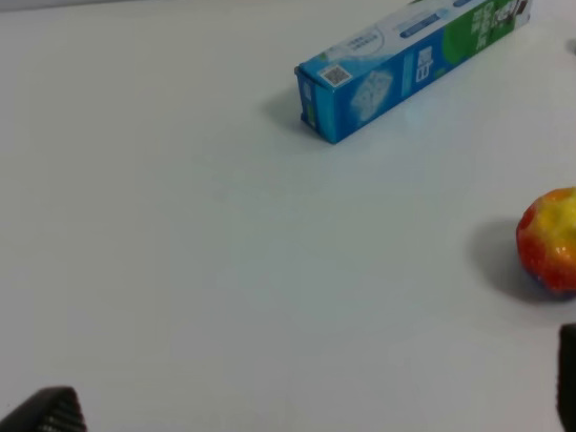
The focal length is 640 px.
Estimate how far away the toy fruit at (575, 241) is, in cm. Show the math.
Real size ≈ 6.4 cm
Edges: (575, 187), (575, 292)
Apparent size = 292 - 187 = 105 px
Depth = focal length · real size / apparent size = 640 · 6.4 / 105 = 39.0 cm
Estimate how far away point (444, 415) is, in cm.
36.7
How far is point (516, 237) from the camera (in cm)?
41.3
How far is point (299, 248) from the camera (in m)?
0.444
